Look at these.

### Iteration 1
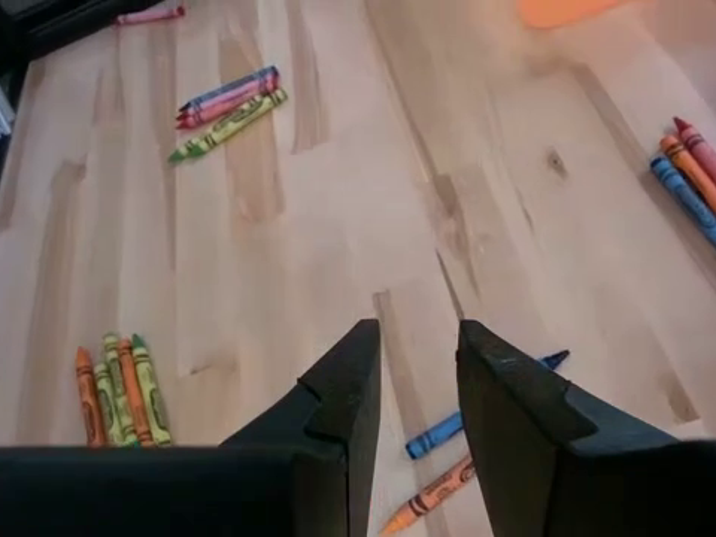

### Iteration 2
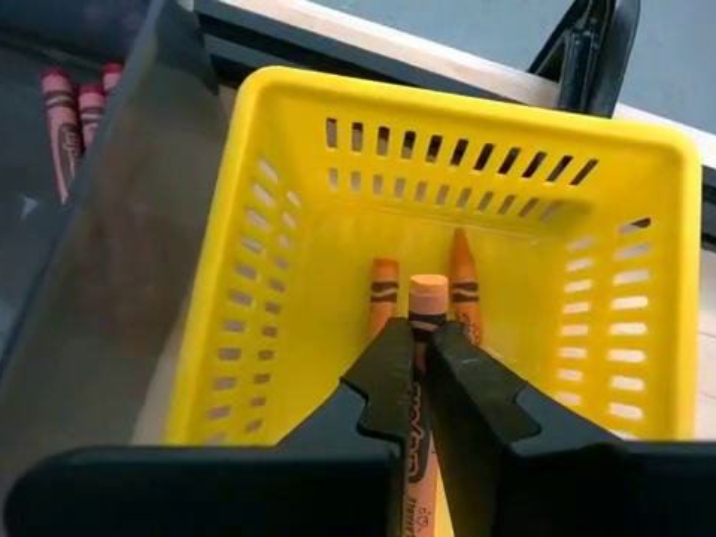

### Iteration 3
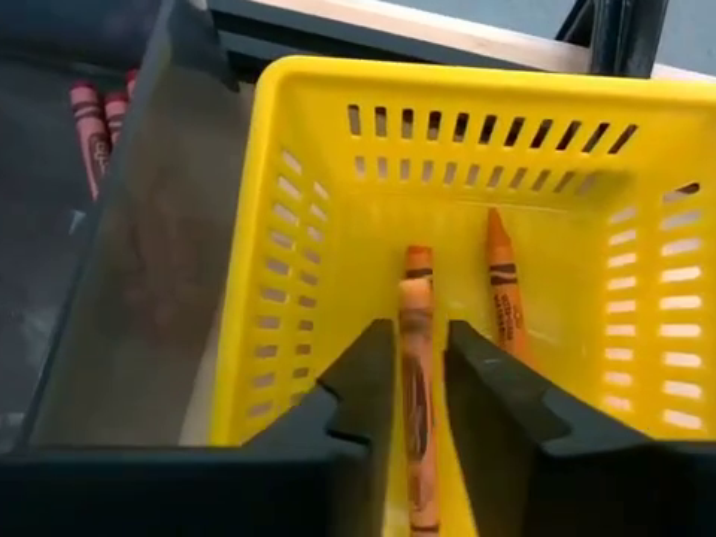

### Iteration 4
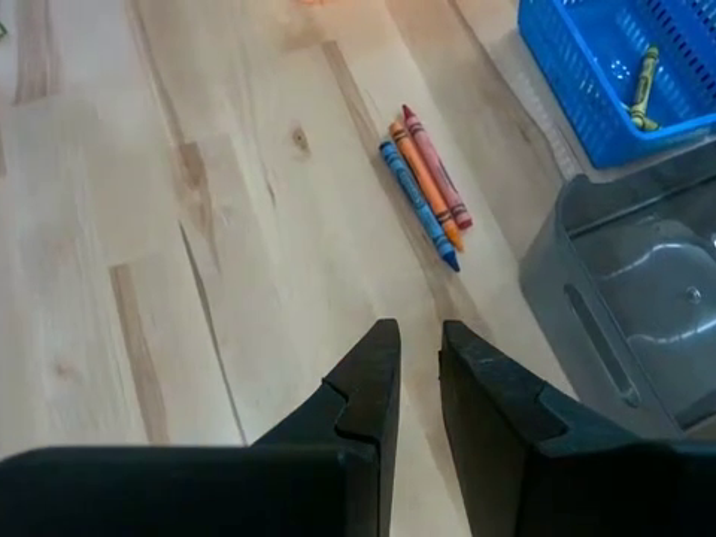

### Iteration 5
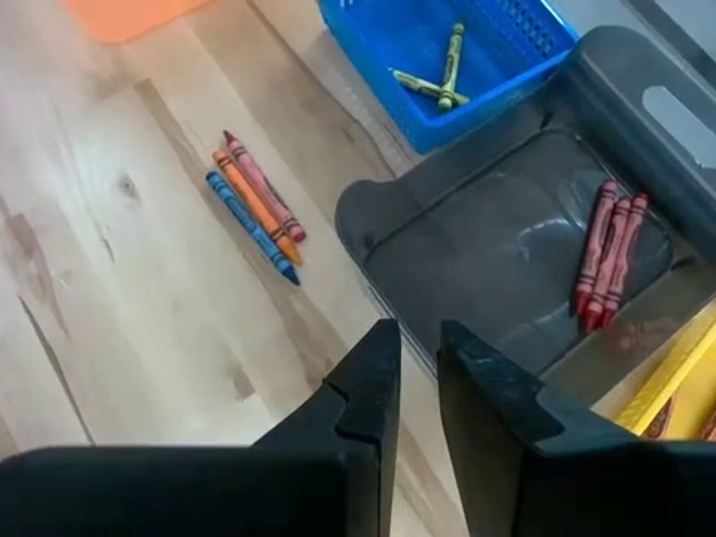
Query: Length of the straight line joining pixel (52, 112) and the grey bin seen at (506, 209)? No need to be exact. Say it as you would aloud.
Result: Thirty centimetres.
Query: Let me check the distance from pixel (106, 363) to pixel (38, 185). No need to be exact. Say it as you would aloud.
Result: Thirteen centimetres.
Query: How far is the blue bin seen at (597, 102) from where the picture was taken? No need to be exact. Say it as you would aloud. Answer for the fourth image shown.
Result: Twenty-six centimetres.
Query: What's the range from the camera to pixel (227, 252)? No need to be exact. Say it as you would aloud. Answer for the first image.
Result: Thirty-three centimetres.
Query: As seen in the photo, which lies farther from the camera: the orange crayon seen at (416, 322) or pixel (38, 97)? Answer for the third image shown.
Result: Pixel (38, 97).
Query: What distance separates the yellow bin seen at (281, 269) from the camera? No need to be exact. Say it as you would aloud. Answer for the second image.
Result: Fifteen centimetres.
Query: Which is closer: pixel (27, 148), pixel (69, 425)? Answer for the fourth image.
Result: Pixel (69, 425).
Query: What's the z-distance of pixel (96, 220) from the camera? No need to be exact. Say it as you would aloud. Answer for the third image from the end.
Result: Nine centimetres.
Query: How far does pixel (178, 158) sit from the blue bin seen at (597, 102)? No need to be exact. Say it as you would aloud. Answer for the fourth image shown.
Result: Twenty-five centimetres.
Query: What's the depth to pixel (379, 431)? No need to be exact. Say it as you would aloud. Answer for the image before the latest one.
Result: Six centimetres.
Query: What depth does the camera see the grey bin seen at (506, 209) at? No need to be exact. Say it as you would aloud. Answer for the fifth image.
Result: Thirty centimetres.
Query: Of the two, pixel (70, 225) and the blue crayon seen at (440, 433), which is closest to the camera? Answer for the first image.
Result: The blue crayon seen at (440, 433).
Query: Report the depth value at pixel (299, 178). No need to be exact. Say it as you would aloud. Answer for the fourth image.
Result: Thirty centimetres.
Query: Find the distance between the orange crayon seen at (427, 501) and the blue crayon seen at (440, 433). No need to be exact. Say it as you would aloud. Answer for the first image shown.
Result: Three centimetres.
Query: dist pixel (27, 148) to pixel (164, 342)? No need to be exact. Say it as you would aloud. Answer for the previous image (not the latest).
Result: Fifteen centimetres.
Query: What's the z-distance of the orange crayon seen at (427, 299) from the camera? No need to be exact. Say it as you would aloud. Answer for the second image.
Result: Eleven centimetres.
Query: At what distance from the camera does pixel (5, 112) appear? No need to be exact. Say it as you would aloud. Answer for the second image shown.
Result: Eighteen centimetres.
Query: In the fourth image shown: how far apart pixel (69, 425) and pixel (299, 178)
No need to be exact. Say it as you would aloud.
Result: Eighteen centimetres.
